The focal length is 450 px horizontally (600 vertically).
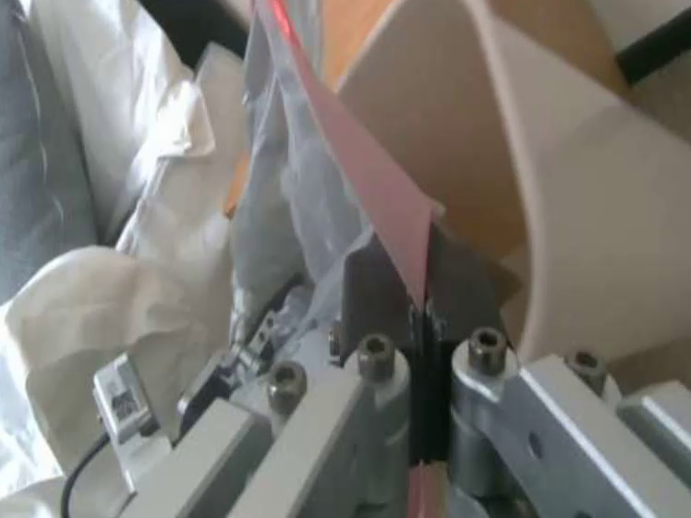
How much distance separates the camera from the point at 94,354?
382mm

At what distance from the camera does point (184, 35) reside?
77.8 centimetres

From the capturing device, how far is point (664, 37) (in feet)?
2.088

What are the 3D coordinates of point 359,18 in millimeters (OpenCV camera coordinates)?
(17, -204, 499)

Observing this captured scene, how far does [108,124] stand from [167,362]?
433 mm

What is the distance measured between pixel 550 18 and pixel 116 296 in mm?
521

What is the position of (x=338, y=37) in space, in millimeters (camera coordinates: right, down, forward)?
(-8, -202, 535)

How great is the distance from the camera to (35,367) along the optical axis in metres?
0.343

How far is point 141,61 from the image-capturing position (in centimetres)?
71.0

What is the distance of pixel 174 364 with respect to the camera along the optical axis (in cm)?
43.9

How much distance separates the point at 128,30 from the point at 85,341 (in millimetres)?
482

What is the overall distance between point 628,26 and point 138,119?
0.769m

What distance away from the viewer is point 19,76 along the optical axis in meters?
0.665

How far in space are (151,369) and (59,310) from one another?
0.088 m

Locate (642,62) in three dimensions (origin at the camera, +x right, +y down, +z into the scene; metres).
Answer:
(0.466, -0.231, 0.670)

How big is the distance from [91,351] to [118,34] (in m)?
0.481

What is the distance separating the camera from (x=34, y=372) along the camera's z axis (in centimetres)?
34.2

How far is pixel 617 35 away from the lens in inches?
26.00
